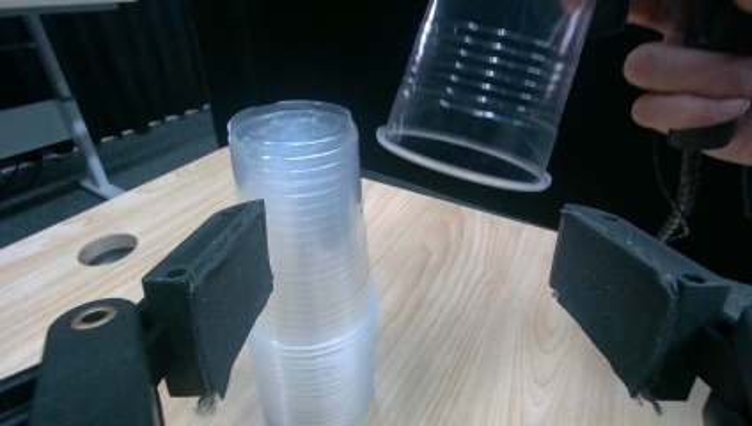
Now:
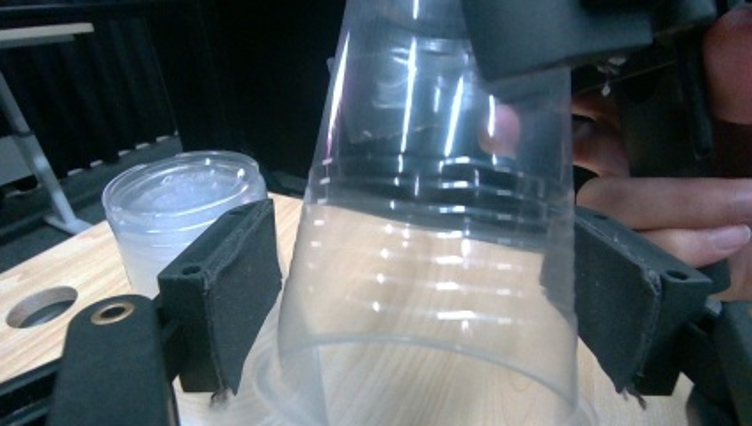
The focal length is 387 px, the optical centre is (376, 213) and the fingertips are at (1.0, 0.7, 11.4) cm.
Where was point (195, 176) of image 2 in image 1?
[299, 119]
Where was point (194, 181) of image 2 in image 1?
[300, 123]
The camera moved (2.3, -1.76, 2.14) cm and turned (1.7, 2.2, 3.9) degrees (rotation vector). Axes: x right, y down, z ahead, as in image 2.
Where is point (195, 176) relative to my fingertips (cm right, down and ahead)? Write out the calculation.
Same point in image 1: (299, 119)
Lens distortion: small
Without the rotation = (299, 119) rotated by (-1.7, -2.2, -3.9) degrees = (278, 136)
Disparity in x = 278 - 195 = 83 px
Pixels from centre = 278 - 376 = -98 px
Depth = (focal length · move right - pixels from centre · move ahead) / disparity = (387 · 2.3 - (-98) · 2.14) / 83 = (890.1 - (-209.72)) / 83 = 1099.82 / 83 = 13.3 cm
Right of the camera = (x - centre x) · depth / focal length = (195 - 376) · 13.3 / 387 = -6.2 cm
Down from the camera = (y - centre y) · depth / focal length = (176 - 213) · 13.3 / 387 = -1.3 cm
From the fingertips = (right, down, depth) - fingertips = (-6.2, -1.3, 13.3) - (1.0, 0.7, 11.4) = (-7.2, -2.0, 1.9) cm
Between the fingers? no
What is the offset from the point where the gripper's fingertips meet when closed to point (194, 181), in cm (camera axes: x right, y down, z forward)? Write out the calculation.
Same point in image 1: (300, 123)
Lens distortion: small
Without the rotation = (300, 123) rotated by (-1.7, -2.2, -3.9) degrees = (279, 140)
Disparity in x = 279 - 194 = 85 px
Pixels from centre = 279 - 376 = -97 px
Depth = (focal length · move right - pixels from centre · move ahead) / disparity = (387 · 2.3 - (-97) · 2.14) / 85 = (890.1 - (-207.58)) / 85 = 1097.68 / 85 = 12.9 cm
Right of the camera = (x - centre x) · depth / focal length = (194 - 376) · 12.9 / 387 = -6.1 cm
Down from the camera = (y - centre y) · depth / focal length = (181 - 213) · 12.9 / 387 = -1.1 cm
From the fingertips = (right, down, depth) - fingertips = (-6.1, -1.1, 12.9) - (1.0, 0.7, 11.4) = (-7.1, -1.8, 1.5) cm
Between the fingers? no
